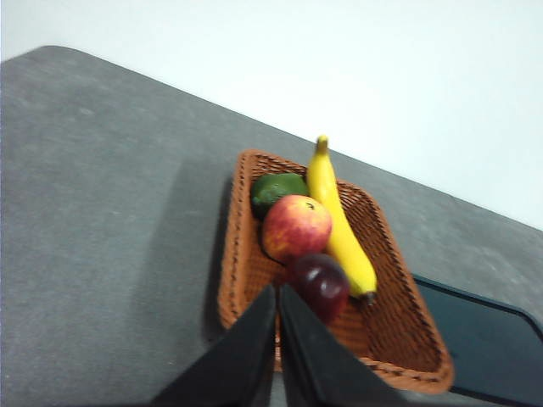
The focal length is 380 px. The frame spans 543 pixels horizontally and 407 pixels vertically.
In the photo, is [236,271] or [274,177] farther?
[274,177]

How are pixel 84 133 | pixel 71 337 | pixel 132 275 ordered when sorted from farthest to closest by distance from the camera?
pixel 84 133
pixel 132 275
pixel 71 337

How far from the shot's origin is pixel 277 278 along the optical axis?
0.385 metres

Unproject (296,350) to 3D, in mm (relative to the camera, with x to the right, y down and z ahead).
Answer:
(4, 33, 86)

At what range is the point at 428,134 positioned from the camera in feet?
2.537

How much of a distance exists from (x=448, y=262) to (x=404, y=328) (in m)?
0.286

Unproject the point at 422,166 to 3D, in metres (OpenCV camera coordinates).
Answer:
(0.307, -0.080, 0.819)

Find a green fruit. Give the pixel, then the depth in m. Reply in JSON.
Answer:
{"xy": [277, 189], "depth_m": 0.426}

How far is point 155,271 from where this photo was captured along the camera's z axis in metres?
0.341

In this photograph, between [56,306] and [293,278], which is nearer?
[56,306]

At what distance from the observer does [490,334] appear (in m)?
0.481

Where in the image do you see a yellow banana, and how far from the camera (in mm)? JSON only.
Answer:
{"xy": [339, 224], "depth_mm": 432}

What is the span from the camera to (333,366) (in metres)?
0.077

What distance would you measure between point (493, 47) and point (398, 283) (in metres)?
0.526

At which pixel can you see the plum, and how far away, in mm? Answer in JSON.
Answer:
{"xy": [322, 286], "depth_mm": 319}

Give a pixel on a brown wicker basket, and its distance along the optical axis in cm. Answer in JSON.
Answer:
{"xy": [399, 335], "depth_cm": 35.1}

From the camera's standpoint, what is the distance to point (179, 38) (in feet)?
2.123

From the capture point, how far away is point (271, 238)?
0.386 m

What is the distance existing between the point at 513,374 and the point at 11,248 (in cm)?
51.5

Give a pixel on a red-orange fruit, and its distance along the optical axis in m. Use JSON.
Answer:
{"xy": [296, 227], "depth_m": 0.370}

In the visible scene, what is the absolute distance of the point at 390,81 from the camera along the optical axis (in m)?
0.705

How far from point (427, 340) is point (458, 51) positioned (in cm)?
55.2
